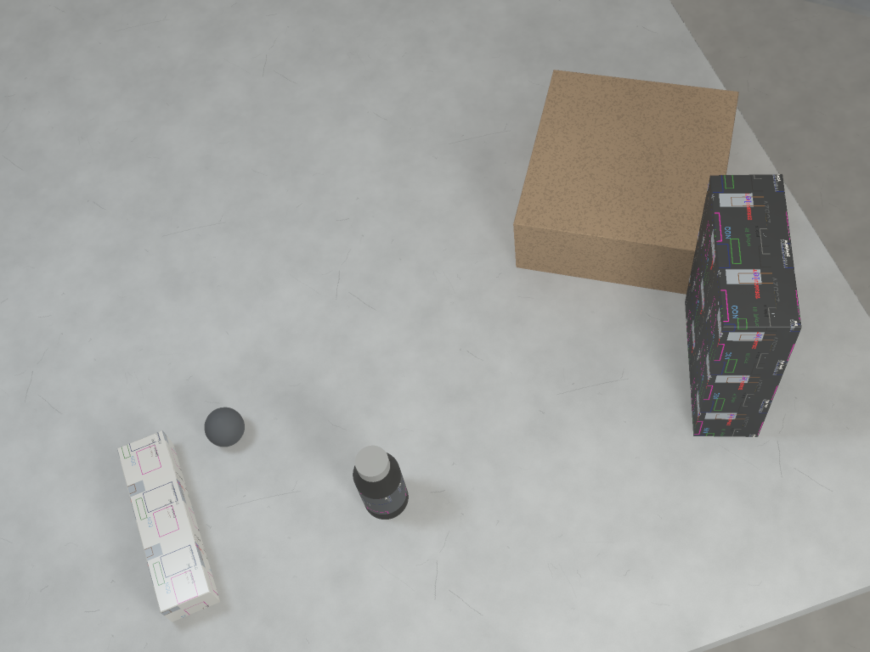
1. How distant is the box at pixel (740,305) from point (641,157)? Reply in plain English.
Best guess: 29.4 centimetres.
2. What's the depth of the bottle at pixel (380,483) in this frame? Reply in plain English.
Approximately 96.6 centimetres.
3. depth of point (194,538)
Reply in plain English.
Its depth is about 100.3 centimetres.
4. Tell which is farther away: the box at pixel (740,305) or point (641,157). Reply in plain English.
Point (641,157) sits farther back.
5. distance camera point (581,225)
Reply in plain English.
About 107.4 centimetres.
